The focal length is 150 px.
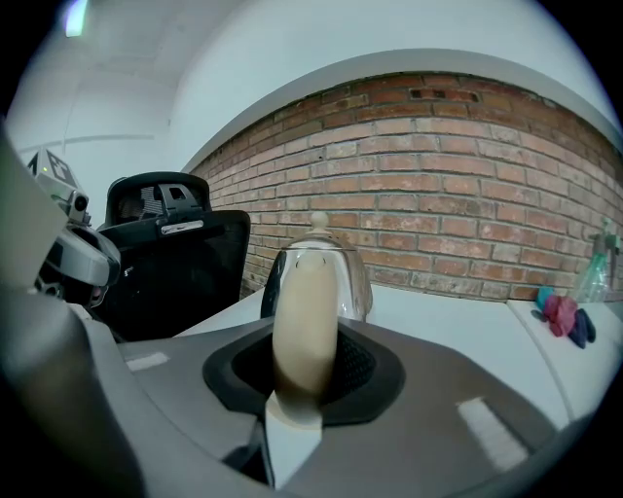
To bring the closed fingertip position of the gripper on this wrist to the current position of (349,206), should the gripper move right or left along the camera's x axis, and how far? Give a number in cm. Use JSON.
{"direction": "right", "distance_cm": 14.3}

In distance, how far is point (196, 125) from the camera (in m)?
0.747

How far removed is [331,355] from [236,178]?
0.947 meters

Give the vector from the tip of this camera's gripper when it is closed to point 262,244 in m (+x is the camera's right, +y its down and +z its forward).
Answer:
(-0.239, -0.046, 0.646)

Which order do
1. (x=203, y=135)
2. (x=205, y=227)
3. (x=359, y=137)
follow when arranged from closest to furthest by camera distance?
(x=205, y=227) → (x=359, y=137) → (x=203, y=135)

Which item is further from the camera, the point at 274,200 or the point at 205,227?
the point at 274,200

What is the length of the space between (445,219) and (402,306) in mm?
277

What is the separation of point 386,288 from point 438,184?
35.7cm

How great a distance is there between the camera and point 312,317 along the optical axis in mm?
83

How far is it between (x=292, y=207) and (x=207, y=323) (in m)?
0.498

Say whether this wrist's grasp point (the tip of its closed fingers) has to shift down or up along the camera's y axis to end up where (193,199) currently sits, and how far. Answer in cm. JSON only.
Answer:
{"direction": "up", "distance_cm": 14.7}

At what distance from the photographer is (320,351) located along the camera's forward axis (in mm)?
77

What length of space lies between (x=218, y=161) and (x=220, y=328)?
3.444 ft

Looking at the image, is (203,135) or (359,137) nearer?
(359,137)

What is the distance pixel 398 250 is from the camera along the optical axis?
1.378 ft

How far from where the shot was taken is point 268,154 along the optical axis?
616mm

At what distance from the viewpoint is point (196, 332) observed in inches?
10.41

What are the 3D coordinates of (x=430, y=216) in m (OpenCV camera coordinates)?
(0.351, -0.078, 0.352)

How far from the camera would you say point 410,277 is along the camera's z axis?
41.2 cm

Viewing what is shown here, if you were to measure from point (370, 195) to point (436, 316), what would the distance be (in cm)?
39.6

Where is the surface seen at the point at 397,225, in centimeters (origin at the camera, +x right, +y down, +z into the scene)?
(26.9, -5.6, 40.9)

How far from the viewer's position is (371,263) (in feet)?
1.555

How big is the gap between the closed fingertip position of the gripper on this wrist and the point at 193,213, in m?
0.306

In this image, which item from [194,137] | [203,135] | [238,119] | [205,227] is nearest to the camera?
[205,227]

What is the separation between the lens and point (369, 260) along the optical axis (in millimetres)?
476

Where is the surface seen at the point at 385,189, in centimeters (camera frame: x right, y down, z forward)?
(23.4, -16.5, 40.6)

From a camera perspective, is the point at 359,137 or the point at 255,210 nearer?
the point at 359,137
